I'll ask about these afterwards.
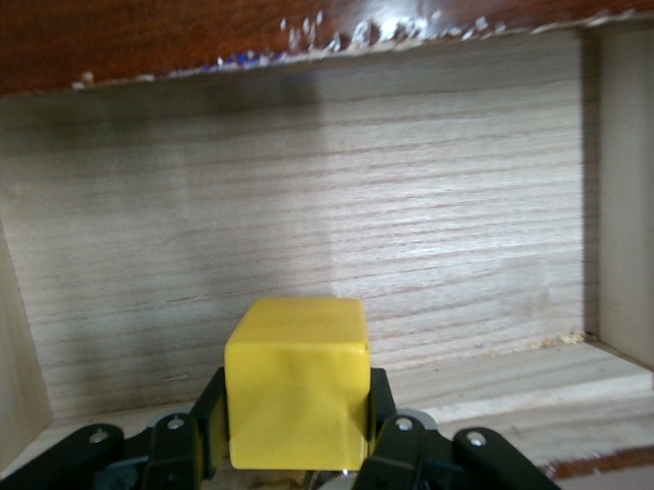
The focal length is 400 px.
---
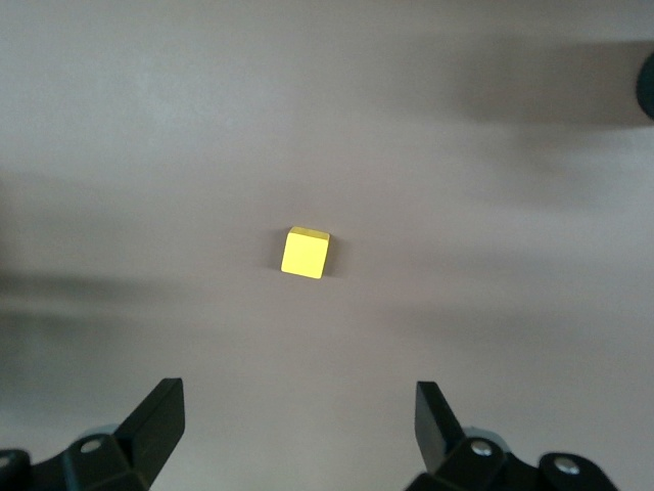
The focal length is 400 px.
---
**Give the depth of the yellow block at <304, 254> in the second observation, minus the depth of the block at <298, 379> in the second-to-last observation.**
340 mm.

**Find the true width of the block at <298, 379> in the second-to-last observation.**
50 mm.

